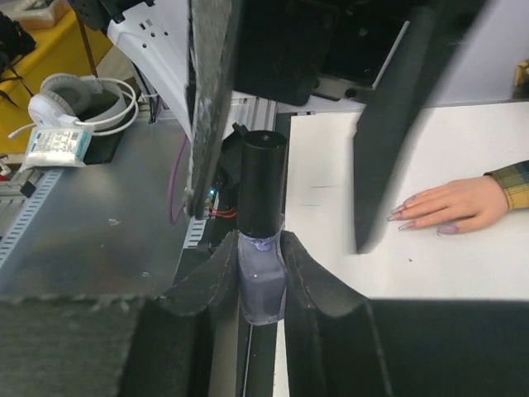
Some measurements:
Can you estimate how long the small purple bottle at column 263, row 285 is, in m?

It's about 0.070 m long.

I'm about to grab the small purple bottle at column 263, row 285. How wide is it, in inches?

My estimate is 0.6 in.

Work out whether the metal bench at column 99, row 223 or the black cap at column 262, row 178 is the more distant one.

It's the metal bench.

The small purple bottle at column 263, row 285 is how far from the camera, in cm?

Its depth is about 11.0 cm.

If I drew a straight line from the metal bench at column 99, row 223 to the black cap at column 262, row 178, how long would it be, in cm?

The distance is about 58.5 cm.

